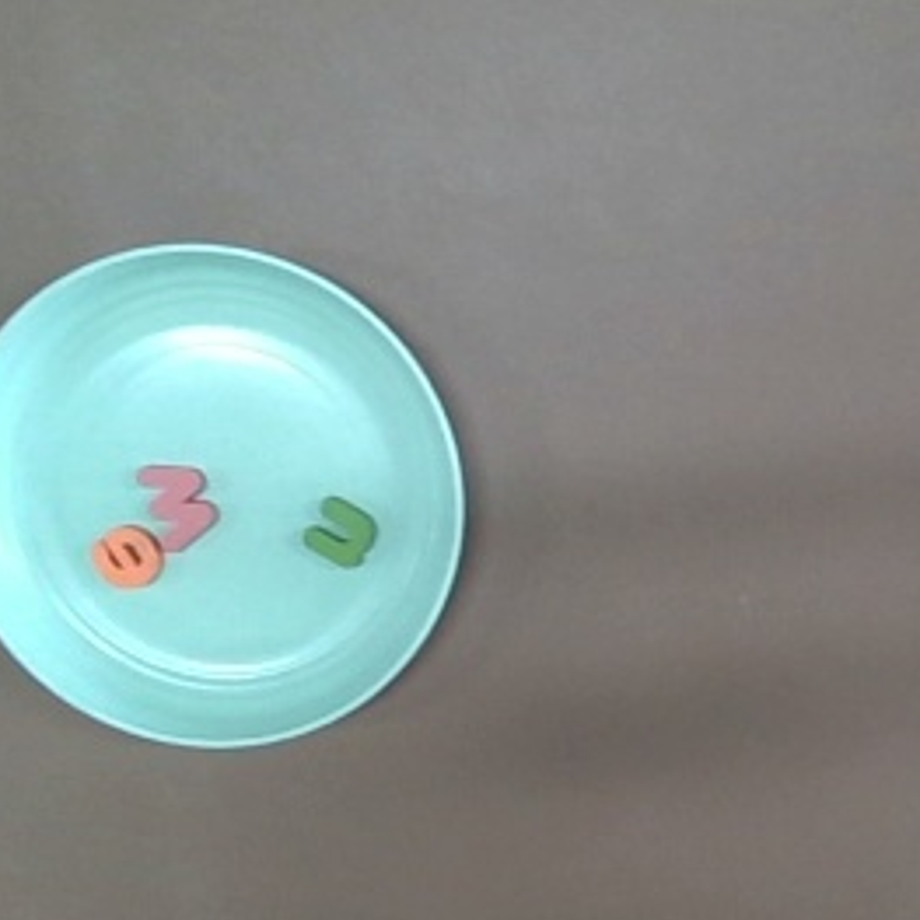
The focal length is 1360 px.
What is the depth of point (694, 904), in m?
0.593
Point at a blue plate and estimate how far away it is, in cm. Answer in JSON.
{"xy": [208, 501], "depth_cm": 54.5}
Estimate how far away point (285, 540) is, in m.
0.550
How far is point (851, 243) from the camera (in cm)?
54.1
